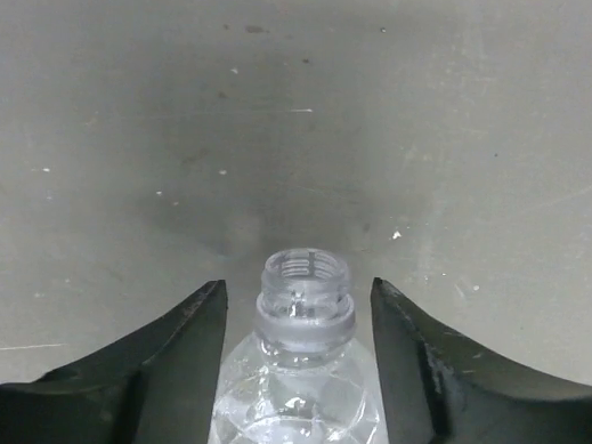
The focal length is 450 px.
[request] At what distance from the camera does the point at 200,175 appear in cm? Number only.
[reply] 14.9
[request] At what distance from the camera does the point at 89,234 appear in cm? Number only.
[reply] 16.0
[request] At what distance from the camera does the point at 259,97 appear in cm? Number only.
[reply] 13.8
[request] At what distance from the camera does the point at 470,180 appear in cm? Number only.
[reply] 14.8
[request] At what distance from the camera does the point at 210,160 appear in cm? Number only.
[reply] 14.7
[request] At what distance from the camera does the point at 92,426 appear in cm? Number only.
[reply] 5.6
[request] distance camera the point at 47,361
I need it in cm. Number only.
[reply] 18.9
